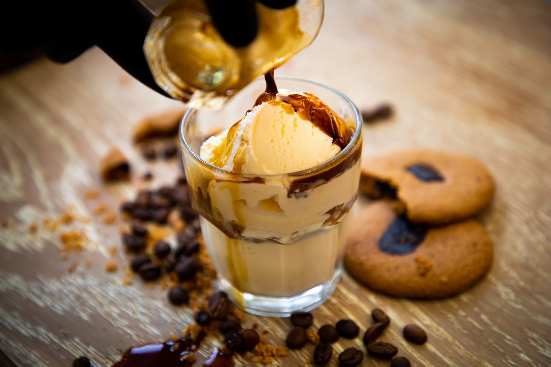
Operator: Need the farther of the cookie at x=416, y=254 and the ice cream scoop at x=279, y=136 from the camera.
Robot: cookie
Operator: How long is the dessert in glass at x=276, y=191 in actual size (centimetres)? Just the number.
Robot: 10.3
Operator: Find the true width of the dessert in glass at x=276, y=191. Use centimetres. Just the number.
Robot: 7.2
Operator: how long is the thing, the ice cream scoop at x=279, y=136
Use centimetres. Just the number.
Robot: 6.2
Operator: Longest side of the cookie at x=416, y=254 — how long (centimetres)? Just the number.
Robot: 7.2
